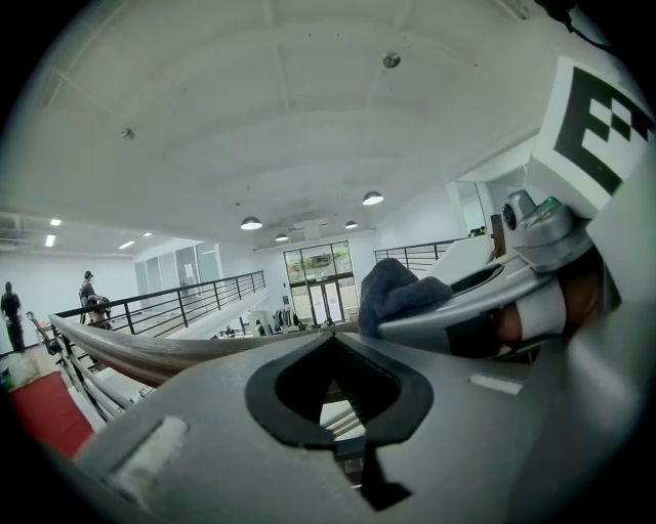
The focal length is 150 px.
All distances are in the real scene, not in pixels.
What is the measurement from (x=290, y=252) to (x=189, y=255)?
14.841 ft

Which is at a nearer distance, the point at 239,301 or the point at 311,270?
the point at 239,301

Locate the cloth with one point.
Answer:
(395, 296)

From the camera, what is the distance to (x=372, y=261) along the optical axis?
7.900 m

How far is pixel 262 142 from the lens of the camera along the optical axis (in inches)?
97.34

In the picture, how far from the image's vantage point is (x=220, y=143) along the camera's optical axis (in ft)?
6.931

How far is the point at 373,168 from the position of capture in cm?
397.0

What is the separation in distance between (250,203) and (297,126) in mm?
3008

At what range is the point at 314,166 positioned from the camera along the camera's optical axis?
357.5 cm

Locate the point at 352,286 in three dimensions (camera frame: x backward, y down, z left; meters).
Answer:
(-8.078, 1.398, -1.094)

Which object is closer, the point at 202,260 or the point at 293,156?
the point at 293,156

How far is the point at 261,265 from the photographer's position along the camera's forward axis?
736.4 cm

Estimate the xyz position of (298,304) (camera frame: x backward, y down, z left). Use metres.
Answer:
(-7.845, 2.349, 1.697)

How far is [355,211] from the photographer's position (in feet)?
23.278

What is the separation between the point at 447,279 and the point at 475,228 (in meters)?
2.954

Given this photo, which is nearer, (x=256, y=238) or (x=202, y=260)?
(x=202, y=260)

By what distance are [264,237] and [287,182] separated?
3.613 m

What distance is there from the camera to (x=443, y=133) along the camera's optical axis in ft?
6.664
